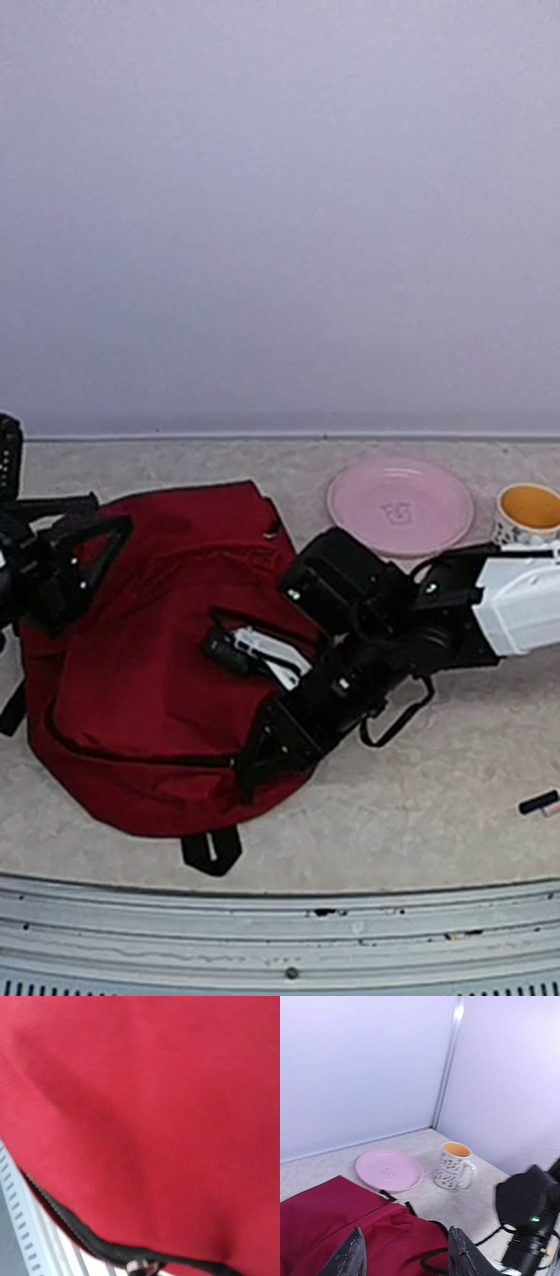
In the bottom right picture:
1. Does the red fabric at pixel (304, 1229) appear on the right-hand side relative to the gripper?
No.
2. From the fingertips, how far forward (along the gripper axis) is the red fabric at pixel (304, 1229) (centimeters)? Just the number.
10.0
